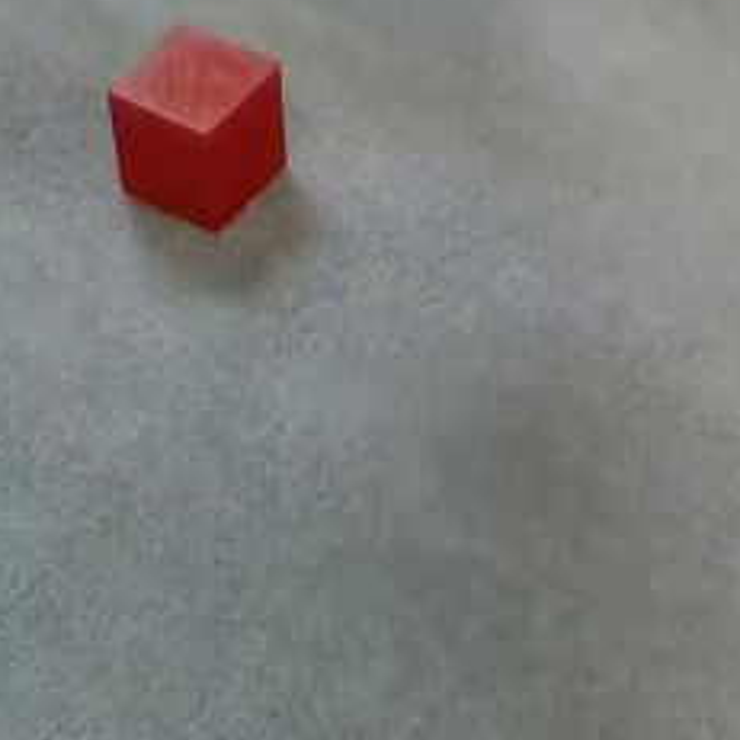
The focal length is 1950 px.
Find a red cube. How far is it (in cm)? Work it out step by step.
Position in the image: (200, 136)
Opposite edges: (112, 87), (285, 163)
Apparent size = sqrt((285 - 112)^2 + (163 - 87)^2) = 189 px
Physical size: about 6.1 cm
Depth = focal length * physical size / apparent size = 1950 * 6.1 / 189 = 62.9 cm
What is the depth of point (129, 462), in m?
0.56
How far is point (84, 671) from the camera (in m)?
0.52
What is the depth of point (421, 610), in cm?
52.0
